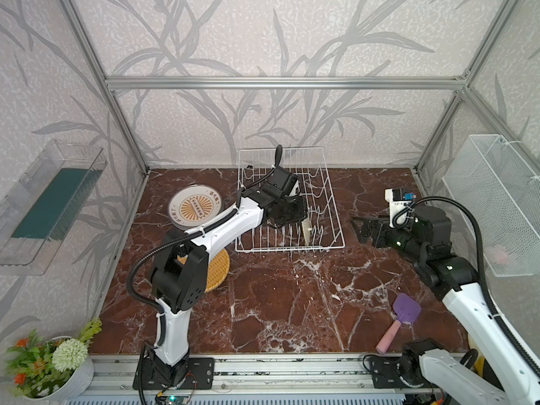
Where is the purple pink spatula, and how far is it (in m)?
(407, 309), 0.856 m
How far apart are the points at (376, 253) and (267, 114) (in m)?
0.630
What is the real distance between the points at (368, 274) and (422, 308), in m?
0.174
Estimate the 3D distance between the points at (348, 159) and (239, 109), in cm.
51.8
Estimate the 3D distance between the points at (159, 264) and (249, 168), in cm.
78.0
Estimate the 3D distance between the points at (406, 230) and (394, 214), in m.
0.043
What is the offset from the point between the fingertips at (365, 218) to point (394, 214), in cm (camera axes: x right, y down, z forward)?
3.1, -1.8, -11.0
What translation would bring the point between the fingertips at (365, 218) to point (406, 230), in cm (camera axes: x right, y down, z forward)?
5.6, 1.6, -11.8
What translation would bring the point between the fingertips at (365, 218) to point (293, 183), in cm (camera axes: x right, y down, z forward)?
-19.4, -9.2, -3.5
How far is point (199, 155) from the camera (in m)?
1.242
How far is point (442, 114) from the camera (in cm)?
107.9
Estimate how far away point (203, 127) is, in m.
1.131
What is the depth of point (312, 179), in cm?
119.4
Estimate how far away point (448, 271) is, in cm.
53.2
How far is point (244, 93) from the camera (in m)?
1.022
